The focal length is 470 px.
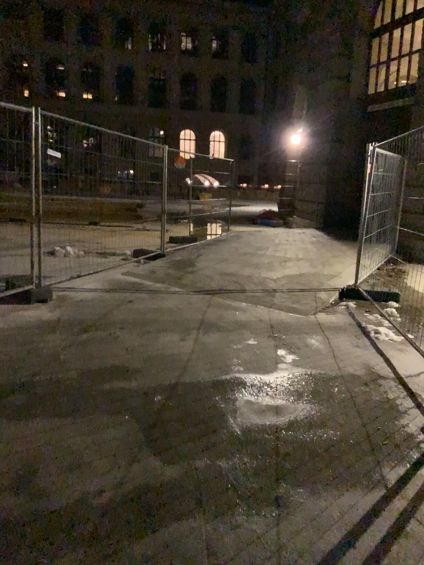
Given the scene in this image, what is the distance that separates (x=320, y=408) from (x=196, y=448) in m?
0.93

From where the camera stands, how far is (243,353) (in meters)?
3.84

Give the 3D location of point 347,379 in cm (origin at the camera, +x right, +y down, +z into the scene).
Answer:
(100, 76, 345)

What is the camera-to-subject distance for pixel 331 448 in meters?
2.52

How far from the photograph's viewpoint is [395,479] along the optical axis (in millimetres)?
2271

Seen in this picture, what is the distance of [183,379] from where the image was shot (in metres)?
3.25

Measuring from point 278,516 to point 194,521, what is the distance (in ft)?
1.16

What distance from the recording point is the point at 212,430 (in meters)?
2.62

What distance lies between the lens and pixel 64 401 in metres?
2.84

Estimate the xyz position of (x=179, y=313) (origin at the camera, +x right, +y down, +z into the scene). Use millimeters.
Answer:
(-331, 381, 4824)

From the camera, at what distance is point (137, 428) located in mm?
2592

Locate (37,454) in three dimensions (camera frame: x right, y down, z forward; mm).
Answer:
(-843, 866, 2281)

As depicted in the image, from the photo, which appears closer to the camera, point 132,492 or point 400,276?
point 132,492

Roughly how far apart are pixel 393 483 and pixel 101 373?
6.45 feet

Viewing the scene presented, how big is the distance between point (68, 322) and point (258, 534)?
9.68ft

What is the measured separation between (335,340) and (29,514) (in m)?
3.12

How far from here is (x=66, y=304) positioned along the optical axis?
4.86 metres

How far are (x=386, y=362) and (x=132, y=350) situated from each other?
6.80 ft

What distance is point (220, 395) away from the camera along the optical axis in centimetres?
306
